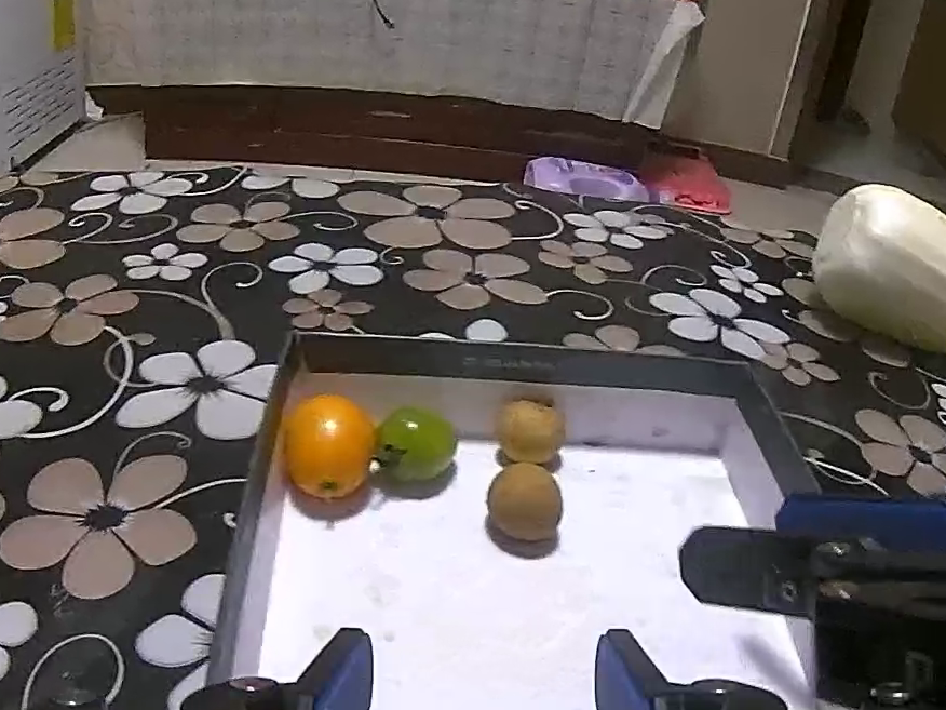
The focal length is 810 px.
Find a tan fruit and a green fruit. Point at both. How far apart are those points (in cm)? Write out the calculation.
Tan fruit: pixel (528, 428), depth: about 28.8 cm
Green fruit: pixel (418, 447), depth: about 27.2 cm
Gap in the image plane: about 3.9 cm
Depth gap = 28.8 - 27.2 = 1.6 cm
Distance = sqrt(gap in the image plane^2 + depth gap^2) = sqrt(3.9^2 + 1.6^2) = 4.2 cm
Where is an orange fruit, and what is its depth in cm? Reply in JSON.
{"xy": [328, 444], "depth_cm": 25.7}
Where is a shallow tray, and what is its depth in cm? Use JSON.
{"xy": [531, 366], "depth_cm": 29.4}
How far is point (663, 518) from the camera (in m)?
0.29
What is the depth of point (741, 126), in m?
2.06
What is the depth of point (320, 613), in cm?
23.7
